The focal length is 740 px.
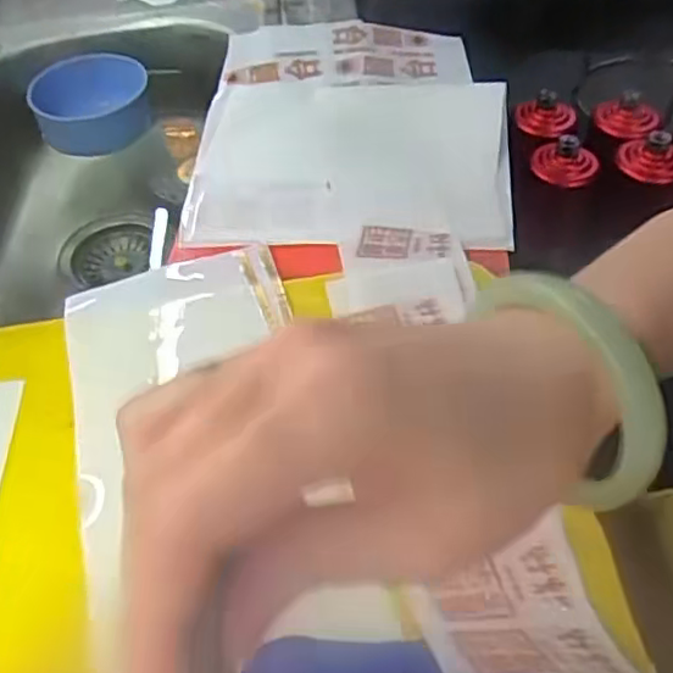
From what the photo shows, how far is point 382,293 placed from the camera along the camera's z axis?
0.434 m

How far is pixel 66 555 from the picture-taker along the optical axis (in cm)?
36.1

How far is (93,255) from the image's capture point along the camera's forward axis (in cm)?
66.7

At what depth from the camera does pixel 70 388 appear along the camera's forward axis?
1.347ft

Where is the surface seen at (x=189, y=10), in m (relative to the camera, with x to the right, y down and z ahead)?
(-0.151, -0.335, 0.731)

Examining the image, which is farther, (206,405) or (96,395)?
(96,395)

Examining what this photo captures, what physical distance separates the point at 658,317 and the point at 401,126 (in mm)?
328

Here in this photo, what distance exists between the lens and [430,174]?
1.893 feet

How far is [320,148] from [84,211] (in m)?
0.276

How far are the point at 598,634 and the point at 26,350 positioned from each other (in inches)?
12.97

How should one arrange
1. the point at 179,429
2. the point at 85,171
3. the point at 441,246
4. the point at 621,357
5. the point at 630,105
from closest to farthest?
the point at 179,429 < the point at 621,357 < the point at 441,246 < the point at 85,171 < the point at 630,105

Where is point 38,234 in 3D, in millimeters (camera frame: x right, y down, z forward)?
(-290, -99, 697)

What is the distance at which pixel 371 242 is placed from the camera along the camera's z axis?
0.476m

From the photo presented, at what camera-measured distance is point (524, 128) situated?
95.8cm

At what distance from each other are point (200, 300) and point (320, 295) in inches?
2.86

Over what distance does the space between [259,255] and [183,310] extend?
61 mm

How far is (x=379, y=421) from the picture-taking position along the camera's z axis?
16.7 cm

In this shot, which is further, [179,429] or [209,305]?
[209,305]

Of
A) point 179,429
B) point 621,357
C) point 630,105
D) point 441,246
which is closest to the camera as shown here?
point 179,429

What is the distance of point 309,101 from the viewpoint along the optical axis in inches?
22.88

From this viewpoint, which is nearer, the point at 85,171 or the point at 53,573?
the point at 53,573

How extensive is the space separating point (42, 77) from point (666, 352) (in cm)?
61.8

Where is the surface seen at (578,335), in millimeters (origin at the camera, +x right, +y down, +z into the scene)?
(68, 0, 212)
